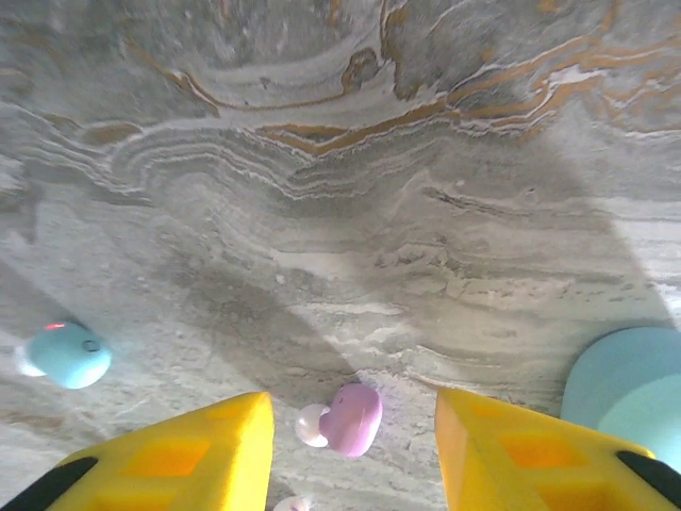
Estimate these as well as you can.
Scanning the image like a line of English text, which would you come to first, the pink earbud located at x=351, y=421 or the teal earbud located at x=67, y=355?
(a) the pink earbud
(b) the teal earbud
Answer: (b)
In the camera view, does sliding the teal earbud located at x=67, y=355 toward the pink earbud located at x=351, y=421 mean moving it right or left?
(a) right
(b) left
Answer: (a)
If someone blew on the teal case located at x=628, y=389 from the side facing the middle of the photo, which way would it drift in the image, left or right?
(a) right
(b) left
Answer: (a)
